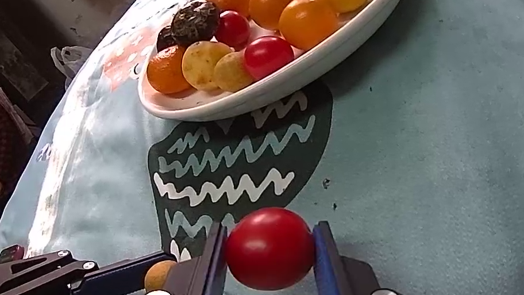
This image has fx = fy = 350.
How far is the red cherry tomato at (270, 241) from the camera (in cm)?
11.8
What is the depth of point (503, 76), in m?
0.140
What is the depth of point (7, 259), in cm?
33.1
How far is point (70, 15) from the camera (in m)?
1.409
